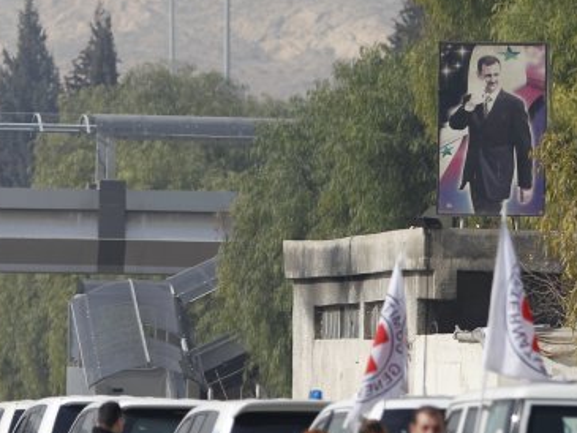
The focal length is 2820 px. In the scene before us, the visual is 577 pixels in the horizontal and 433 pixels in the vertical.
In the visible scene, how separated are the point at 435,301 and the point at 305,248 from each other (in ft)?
22.8

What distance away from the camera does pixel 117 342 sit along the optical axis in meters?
67.8

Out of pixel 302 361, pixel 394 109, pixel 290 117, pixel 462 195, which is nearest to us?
pixel 462 195

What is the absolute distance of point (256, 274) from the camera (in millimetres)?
65383

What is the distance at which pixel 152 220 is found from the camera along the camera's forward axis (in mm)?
73488

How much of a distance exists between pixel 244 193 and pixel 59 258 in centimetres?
731

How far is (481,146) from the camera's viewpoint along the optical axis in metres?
39.9

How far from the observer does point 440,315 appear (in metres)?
42.3

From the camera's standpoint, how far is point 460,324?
42.4 meters

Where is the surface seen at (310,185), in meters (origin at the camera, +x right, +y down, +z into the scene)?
(0.52, -0.72, 66.46)

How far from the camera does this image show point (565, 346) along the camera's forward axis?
36.3 meters

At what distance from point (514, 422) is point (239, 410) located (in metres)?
5.05

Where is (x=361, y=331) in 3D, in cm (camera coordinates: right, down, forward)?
(116, 184, 4528)

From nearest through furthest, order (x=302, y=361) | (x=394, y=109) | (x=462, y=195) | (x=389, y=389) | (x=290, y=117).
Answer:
(x=389, y=389), (x=462, y=195), (x=302, y=361), (x=394, y=109), (x=290, y=117)

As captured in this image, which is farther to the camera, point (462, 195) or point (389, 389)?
point (462, 195)

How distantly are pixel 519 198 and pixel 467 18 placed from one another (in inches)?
732

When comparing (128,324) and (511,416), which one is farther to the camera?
(128,324)

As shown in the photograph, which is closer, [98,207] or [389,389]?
[389,389]

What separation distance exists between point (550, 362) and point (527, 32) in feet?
53.4

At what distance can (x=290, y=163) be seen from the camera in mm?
66267

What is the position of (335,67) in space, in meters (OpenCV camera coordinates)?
(1.10, -3.47, 65.78)

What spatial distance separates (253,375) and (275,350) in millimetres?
4827

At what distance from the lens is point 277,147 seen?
67012 millimetres
